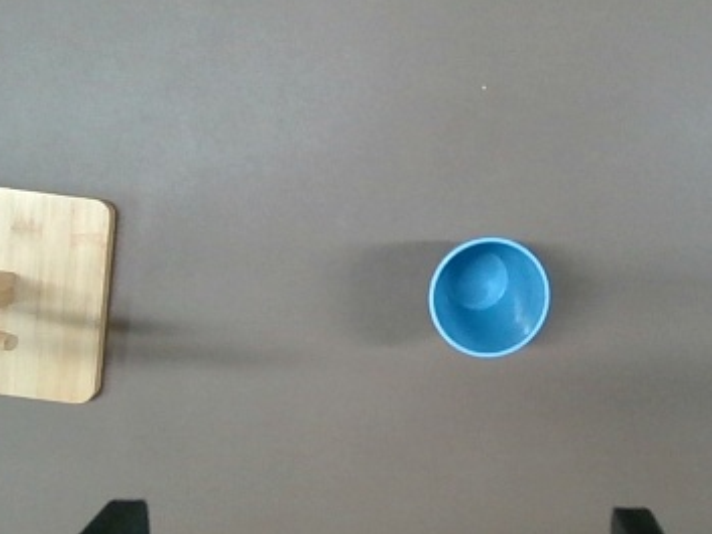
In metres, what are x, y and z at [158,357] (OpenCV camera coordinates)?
(-0.154, 0.071, 0.633)

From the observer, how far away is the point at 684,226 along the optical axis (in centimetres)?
59.4

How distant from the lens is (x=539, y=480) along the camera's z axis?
62.3 cm

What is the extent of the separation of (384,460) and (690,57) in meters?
0.399

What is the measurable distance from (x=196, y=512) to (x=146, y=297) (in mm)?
179

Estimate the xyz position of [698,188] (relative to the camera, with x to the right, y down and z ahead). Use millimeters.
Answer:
(269, -62, 590)

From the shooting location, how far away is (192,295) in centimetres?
62.6

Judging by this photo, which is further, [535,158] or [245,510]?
[245,510]

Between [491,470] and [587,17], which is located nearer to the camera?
[587,17]

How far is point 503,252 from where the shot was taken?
0.585m

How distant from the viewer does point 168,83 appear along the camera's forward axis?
610mm

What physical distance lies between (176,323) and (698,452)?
0.431 m

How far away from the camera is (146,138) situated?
0.616 meters

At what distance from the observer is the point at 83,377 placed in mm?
628

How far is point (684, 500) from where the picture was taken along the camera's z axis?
616 mm

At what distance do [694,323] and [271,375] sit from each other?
0.340m

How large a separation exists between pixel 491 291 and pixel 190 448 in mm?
270

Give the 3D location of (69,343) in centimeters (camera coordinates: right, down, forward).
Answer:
(-21.9, 5.9, 62.6)

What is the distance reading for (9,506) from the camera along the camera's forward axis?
65.4 cm

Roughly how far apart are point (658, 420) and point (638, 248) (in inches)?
5.52
